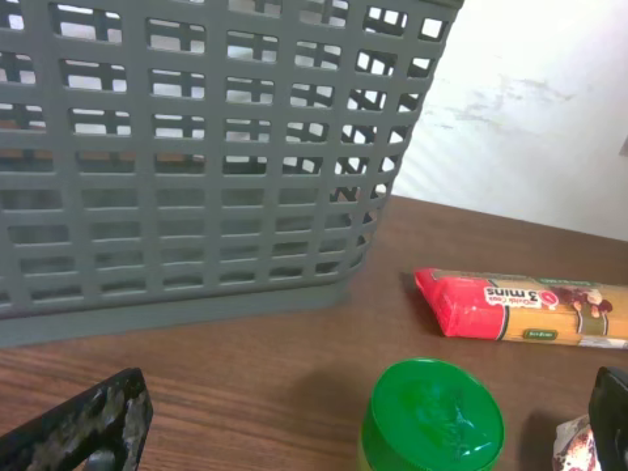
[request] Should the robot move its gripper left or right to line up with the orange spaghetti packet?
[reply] right
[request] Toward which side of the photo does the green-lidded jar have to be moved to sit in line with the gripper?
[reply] left
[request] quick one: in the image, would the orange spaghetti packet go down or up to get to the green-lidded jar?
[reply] down
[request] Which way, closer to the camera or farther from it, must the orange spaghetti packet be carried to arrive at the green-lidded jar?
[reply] closer
